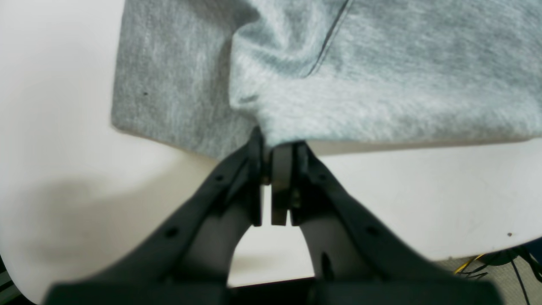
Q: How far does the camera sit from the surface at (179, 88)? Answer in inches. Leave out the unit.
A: 6.9
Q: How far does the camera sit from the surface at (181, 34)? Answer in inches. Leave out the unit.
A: 6.7
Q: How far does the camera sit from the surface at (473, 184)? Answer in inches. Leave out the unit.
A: 6.1
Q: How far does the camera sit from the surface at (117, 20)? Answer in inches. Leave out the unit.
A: 7.2
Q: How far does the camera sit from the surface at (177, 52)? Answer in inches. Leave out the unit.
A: 6.8
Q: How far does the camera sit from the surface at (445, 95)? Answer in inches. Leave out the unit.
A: 5.8
